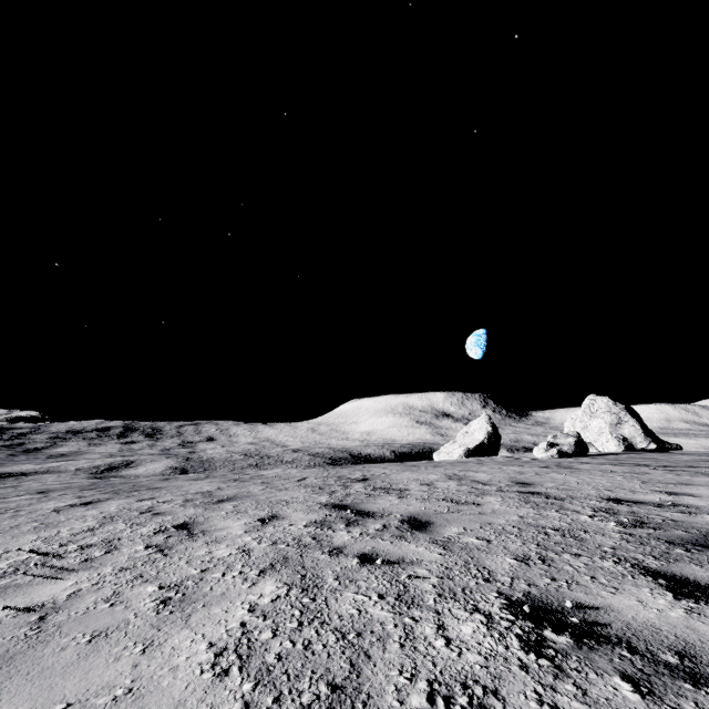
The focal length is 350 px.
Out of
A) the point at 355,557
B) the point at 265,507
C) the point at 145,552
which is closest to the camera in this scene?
the point at 355,557

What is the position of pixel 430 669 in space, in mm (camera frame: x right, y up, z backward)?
(321, -1334, -1501)

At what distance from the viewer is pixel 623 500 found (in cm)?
493

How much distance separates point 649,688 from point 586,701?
0.27 m

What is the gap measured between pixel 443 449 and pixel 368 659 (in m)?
39.3

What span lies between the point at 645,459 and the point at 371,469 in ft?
34.9

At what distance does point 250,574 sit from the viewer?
8.66ft

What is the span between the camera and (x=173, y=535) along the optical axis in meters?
3.96

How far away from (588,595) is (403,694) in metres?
1.38

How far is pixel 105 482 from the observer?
42.3ft

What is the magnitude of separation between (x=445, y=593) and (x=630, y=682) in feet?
3.17

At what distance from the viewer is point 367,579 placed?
241cm

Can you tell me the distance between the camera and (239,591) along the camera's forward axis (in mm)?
2354

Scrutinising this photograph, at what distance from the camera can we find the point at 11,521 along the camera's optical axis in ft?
17.4

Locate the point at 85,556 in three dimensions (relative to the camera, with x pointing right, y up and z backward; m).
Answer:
(-2.55, -1.92, -3.36)

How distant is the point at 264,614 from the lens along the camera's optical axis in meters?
2.01

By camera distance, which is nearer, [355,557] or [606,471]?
[355,557]

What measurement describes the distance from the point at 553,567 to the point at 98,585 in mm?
3306

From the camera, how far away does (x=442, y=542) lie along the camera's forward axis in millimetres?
3209

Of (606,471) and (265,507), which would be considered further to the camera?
(606,471)

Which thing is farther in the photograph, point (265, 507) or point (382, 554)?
point (265, 507)

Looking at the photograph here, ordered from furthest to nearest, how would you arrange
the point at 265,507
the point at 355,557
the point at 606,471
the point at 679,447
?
the point at 679,447, the point at 606,471, the point at 265,507, the point at 355,557

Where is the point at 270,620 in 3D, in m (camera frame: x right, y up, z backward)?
(-0.46, -1.45, -1.93)
